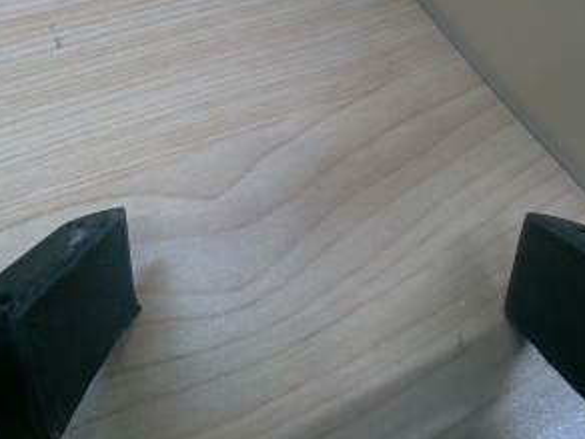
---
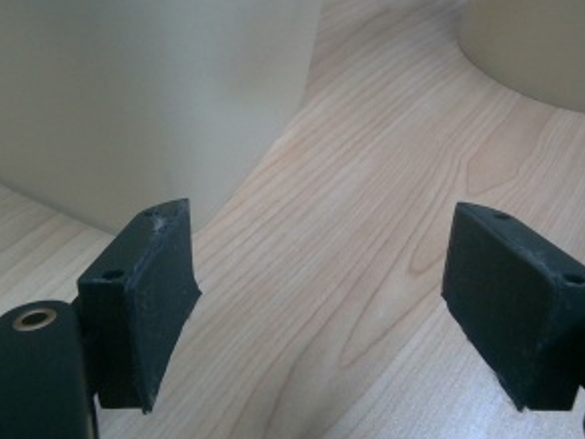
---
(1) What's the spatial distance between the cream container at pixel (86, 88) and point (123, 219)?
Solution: Roughly 5 cm.
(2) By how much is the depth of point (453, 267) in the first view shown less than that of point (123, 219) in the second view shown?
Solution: 5 cm.
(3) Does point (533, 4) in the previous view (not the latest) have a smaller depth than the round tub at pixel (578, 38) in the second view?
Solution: Yes.
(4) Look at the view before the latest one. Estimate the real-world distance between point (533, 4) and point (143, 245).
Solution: Roughly 13 cm.
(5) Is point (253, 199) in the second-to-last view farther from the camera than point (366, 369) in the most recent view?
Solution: No.
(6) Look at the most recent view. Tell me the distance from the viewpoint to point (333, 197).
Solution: Roughly 19 cm.
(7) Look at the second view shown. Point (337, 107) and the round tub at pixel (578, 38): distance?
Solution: Roughly 13 cm.
